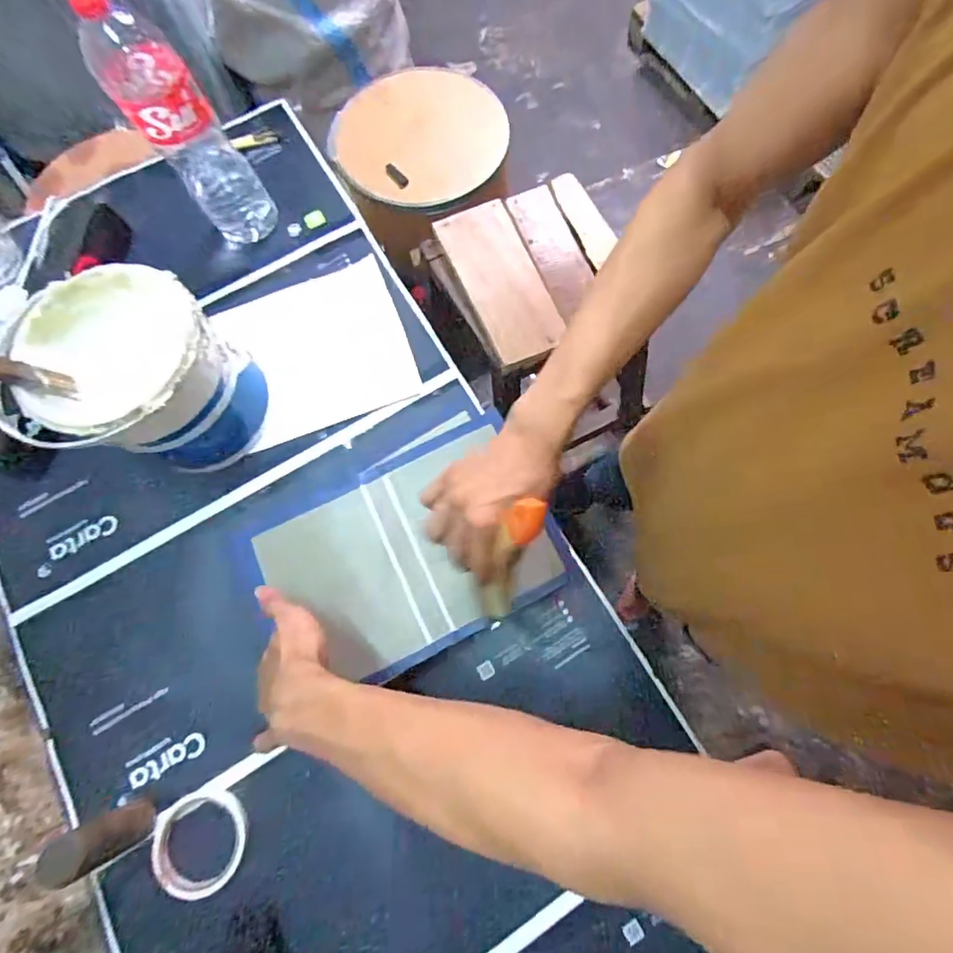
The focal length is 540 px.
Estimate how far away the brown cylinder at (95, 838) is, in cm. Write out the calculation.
Edges: (35, 876), (156, 807)
True size ≈ 13.9 cm
Apparent size = √((156 − 35)² + (876 − 807)²) = 139 px
Depth = focal length × true size ÷ apparent size = 540 × 13.9 ÷ 139 = 54.0 cm
